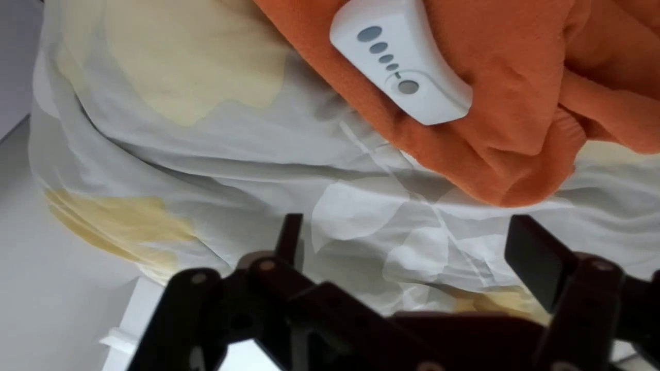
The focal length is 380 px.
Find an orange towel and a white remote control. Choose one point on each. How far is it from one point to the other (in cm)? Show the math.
Orange towel: at (506, 103), depth ~ 30.6 cm
White remote control: at (413, 72), depth ~ 25.4 cm
Difference in the image plane ~ 8.7 cm
Depth difference = 30.6 - 25.4 = 5.2 cm
Distance = sqrt(difference in the image plane**2 + depth difference**2) = sqrt(8.7**2 + 5.2**2) = 10.1 cm
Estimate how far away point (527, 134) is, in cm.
33.0
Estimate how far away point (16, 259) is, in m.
0.71
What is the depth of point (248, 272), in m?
0.11
